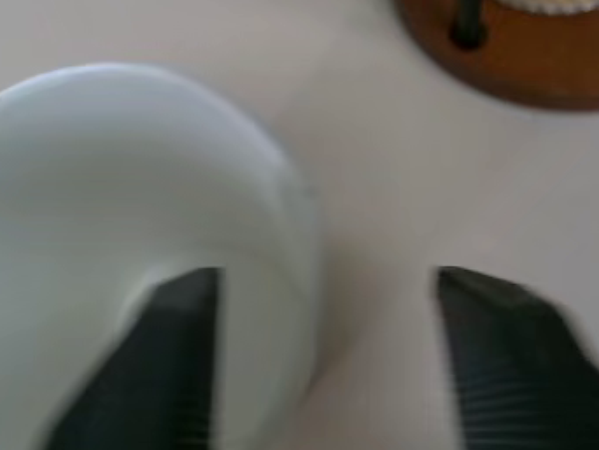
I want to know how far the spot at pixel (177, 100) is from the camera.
approximately 4.4 inches
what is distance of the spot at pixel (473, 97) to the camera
approximately 7.5 inches
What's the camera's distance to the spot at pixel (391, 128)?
approximately 7.6 inches
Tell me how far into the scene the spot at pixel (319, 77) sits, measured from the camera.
approximately 8.0 inches
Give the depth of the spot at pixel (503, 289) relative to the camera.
approximately 3.7 inches
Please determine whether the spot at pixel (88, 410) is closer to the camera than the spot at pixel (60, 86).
yes
